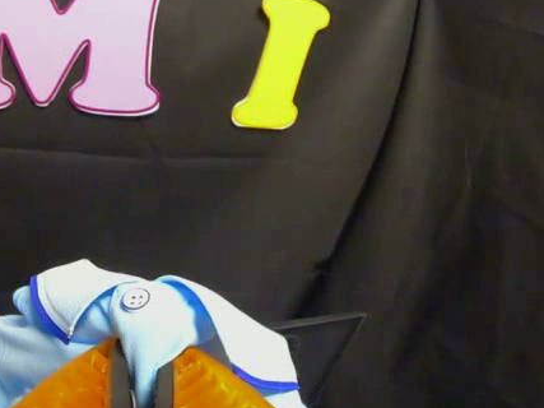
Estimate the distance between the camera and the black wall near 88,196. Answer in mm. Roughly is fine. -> 730
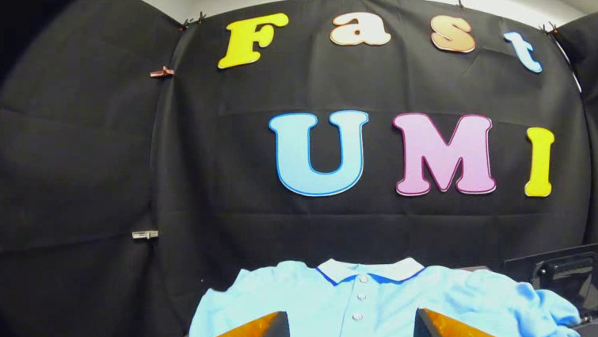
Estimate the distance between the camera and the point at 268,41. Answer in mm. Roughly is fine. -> 884
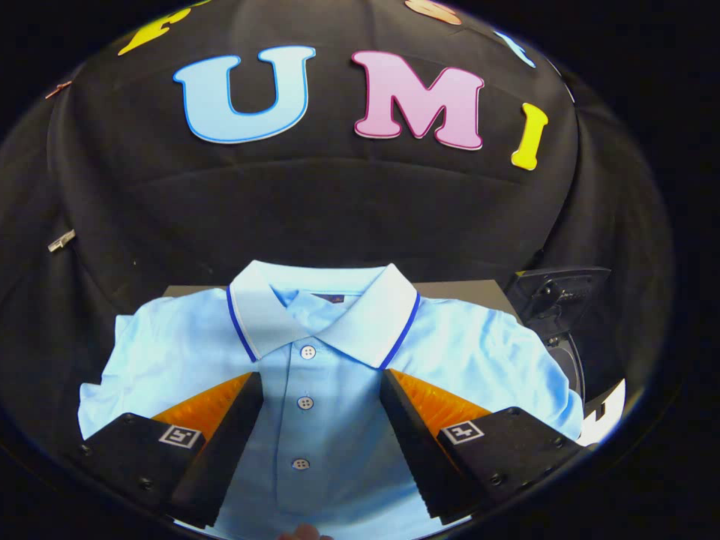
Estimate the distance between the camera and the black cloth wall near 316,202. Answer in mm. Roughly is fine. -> 615
